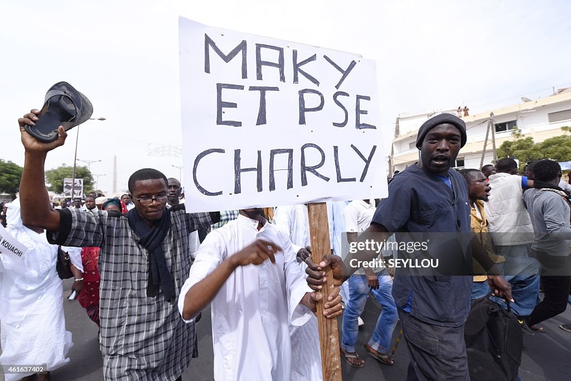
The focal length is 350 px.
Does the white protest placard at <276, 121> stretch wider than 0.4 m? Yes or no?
Yes
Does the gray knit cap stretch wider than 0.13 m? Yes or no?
Yes
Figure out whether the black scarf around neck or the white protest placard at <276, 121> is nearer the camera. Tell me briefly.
Looks like the white protest placard.
